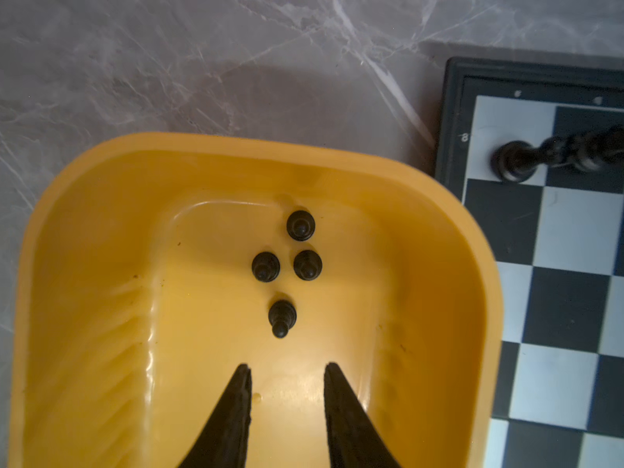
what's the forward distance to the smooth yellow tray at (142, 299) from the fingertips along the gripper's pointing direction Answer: 5.6 cm
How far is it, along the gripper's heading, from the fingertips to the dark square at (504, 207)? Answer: 5.3 cm
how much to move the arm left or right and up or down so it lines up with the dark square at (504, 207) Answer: 10.4 cm to the right, 4.0 cm up
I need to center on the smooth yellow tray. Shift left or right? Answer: left
